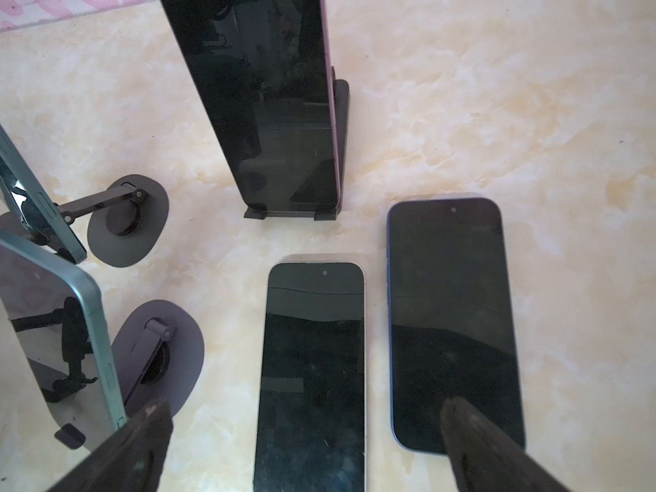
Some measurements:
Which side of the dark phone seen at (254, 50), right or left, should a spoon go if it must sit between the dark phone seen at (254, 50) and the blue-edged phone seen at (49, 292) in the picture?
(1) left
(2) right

(1)

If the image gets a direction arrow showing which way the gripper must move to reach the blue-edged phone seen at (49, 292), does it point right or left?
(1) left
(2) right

(1)

